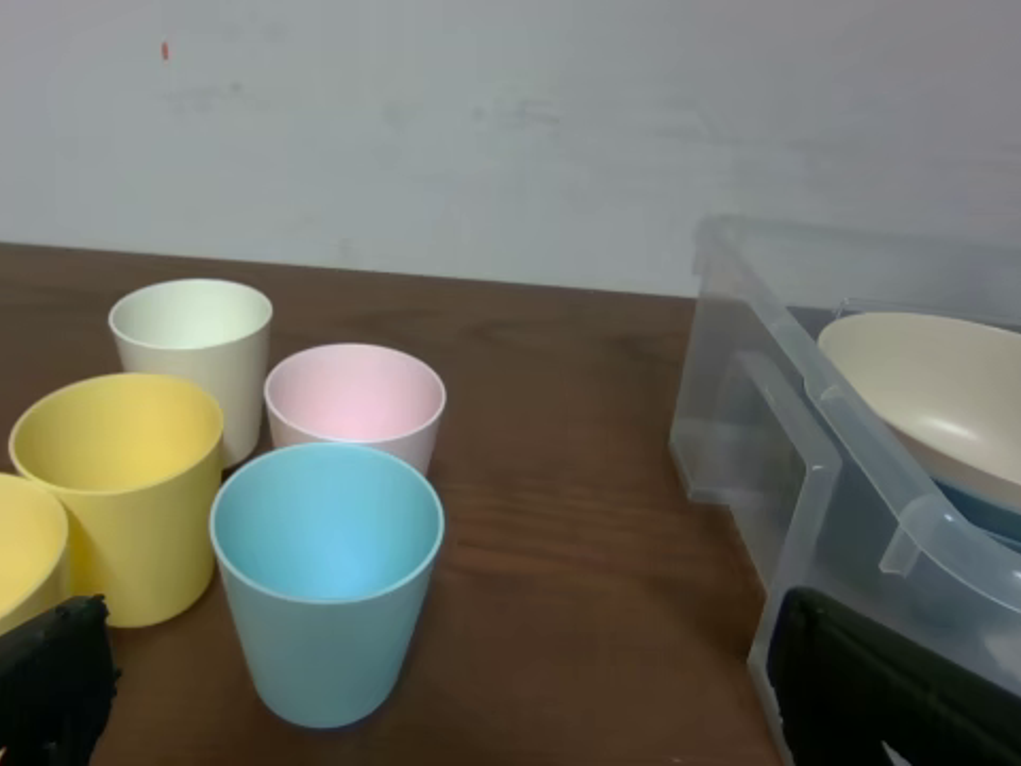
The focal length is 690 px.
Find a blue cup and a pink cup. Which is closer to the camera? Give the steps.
Blue cup: at (326, 513), depth ≈ 27.2 cm
Pink cup: at (349, 392), depth ≈ 33.4 cm
Compare the depths: 27.2 < 33.4
Closer to the camera: blue cup
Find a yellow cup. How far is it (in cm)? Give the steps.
Pixel: (113, 443)
Opposite edges: (90, 379), (194, 598)
Size in pixels = sqrt((194 - 90)^2 + (598 - 379)^2) = 242 px
Actual size ≈ 10.1 cm
Distance = focal length * actual size / size in pixels = 690 * 10.1 / 242 = 28.8 cm
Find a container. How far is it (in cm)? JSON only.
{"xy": [790, 456], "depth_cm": 27.5}
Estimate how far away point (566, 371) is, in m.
0.493
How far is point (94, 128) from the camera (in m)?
0.556
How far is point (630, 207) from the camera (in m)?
0.576
